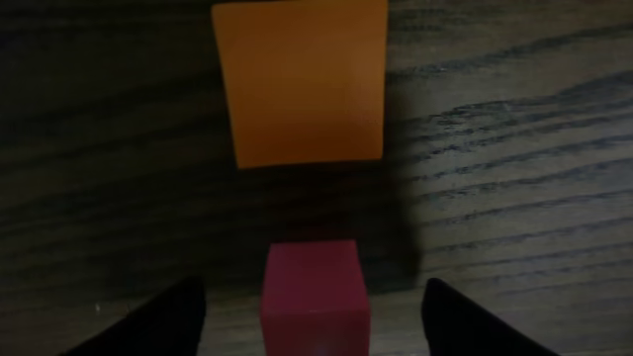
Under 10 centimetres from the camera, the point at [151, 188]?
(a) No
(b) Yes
(b)
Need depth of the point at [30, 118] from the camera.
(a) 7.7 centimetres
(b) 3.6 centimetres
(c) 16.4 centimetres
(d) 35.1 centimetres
(a)
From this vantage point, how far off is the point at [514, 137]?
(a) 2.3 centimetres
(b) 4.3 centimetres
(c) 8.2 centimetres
(c)
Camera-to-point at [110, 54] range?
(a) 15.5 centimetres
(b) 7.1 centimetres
(b)
